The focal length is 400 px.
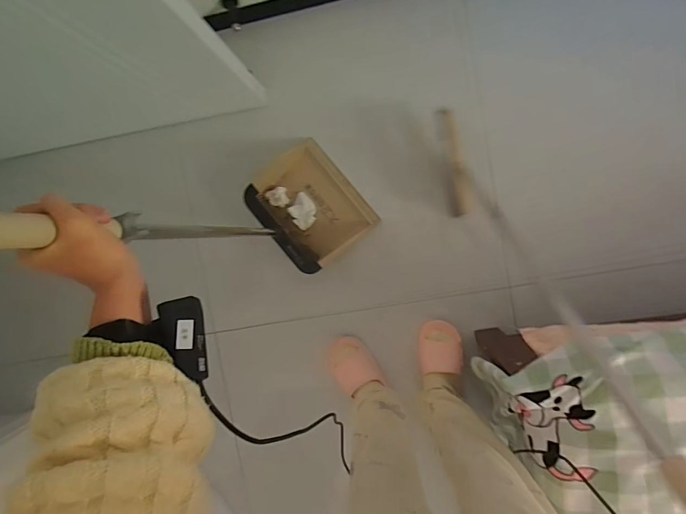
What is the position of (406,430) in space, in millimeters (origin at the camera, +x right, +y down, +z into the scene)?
(140, 388, 904)

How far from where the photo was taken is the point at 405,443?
0.862 metres

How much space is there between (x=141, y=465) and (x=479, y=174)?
3.142ft

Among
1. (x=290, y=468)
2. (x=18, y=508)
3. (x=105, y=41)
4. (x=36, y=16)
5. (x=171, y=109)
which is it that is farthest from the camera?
(x=290, y=468)

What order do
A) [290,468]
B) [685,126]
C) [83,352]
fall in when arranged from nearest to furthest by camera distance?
[83,352], [290,468], [685,126]

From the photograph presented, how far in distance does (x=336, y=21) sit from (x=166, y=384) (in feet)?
3.921

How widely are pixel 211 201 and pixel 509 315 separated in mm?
858

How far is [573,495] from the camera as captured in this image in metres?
0.665

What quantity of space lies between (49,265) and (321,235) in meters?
0.775

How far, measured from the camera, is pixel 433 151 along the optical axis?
1.019m

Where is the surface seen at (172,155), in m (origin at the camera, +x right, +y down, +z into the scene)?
(-0.453, -0.270, 1.065)

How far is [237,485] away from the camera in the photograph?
44.03 inches

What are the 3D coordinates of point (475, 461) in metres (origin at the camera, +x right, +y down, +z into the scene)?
(0.220, 0.340, 0.673)

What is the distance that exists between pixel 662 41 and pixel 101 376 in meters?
1.837

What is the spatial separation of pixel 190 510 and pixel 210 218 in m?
0.947

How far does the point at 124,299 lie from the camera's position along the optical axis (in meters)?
0.339

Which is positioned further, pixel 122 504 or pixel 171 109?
pixel 171 109

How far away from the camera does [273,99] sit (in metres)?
1.198

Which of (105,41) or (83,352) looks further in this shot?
(105,41)

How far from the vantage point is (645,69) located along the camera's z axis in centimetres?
141.4

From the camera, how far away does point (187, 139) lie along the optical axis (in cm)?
109.0

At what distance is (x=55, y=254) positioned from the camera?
32.8 cm

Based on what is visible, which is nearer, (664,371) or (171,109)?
(664,371)
